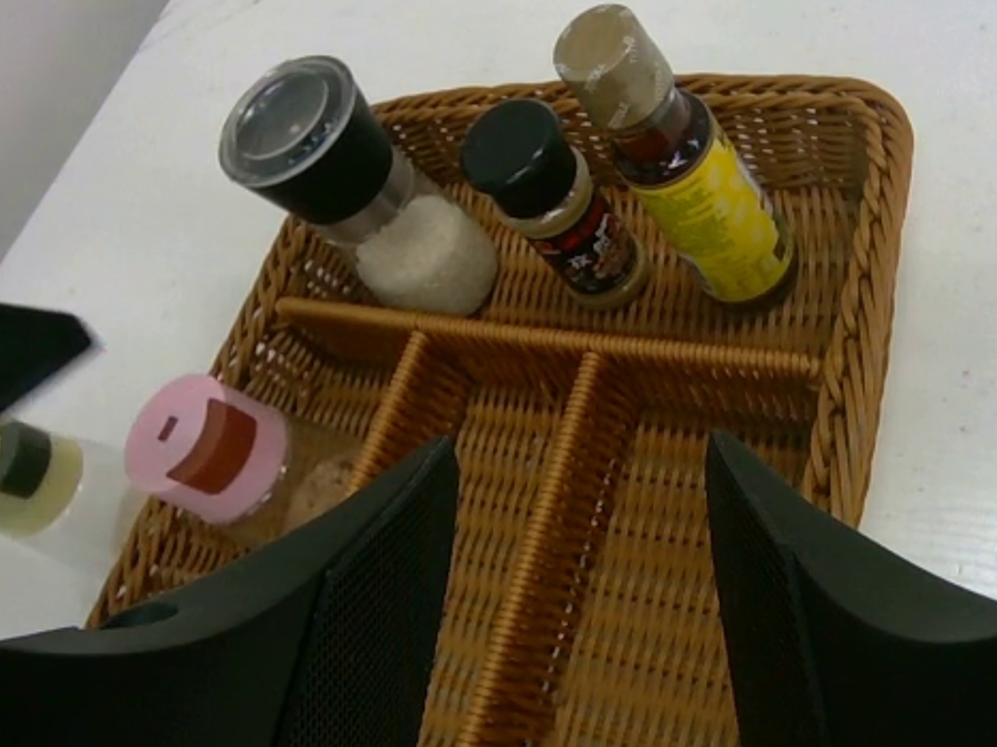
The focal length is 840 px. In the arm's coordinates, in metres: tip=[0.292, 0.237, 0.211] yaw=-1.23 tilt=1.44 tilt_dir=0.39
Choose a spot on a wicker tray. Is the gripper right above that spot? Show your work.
Wicker tray: pixel (577, 720)
Where the gripper would land: (793, 658)
Gap right in the image ≈ -0.080 m
Gap up in the image ≈ -0.016 m
Image right, in the arm's axes = (cos(yaw), sin(yaw)) = (cos(-1.23), sin(-1.23)) = (0.334, -0.942)
Image up, in the arm's axes = (-sin(yaw), cos(yaw)) = (0.942, 0.334)
Move = gap right · image right + gap up · image up = -0.080 · (0.334, -0.942) + (-0.016) · (0.942, 0.334) = (-0.042, 0.070) m
Target = tip + move = (0.292, 0.237) + (-0.042, 0.070) = (0.250, 0.307) m
Distance to move = √((-0.042)² + 0.070²) = 0.082 m
Lined up (within 0.02 m)? 0.082 ≥ 0.02, so no
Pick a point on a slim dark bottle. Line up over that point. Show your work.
Slim dark bottle: pixel (686, 176)
Where the gripper would land: (793, 658)
Gap right in the image ≈ 0.004 m
Gap up in the image ≈ 0.131 m
Image right, in the arm's axes = (cos(yaw), sin(yaw)) = (cos(-1.23), sin(-1.23)) = (0.334, -0.942)
Image up, in the arm's axes = (-sin(yaw), cos(yaw)) = (0.942, 0.334)
Move = gap right · image right + gap up · image up = 0.004 · (0.334, -0.942) + 0.131 · (0.942, 0.334) = (0.125, 0.040) m
Target = tip + move = (0.292, 0.237) + (0.125, 0.040) = (0.417, 0.277) m
Distance to move = √(0.125² + 0.040²) = 0.131 m
Lined up before the move (within 0.02 m)? 0.131 ≥ 0.02, so no
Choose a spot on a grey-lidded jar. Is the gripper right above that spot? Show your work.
Grey-lidded jar: pixel (308, 146)
Where the gripper would land: (793, 658)
Gap right in the image ≈ -0.131 m
Gap up in the image ≈ 0.169 m
Image right, in the arm's axes = (cos(yaw), sin(yaw)) = (cos(-1.23), sin(-1.23)) = (0.334, -0.942)
Image up, in the arm's axes = (-sin(yaw), cos(yaw)) = (0.942, 0.334)
Move = gap right · image right + gap up · image up = -0.131 · (0.334, -0.942) + 0.169 · (0.942, 0.334) = (0.115, 0.180) m
Target = tip + move = (0.292, 0.237) + (0.115, 0.180) = (0.407, 0.417) m
Distance to move = √(0.115² + 0.180²) = 0.214 m
Lined up (within 0.02 m)? 0.214 ≥ 0.02, so no
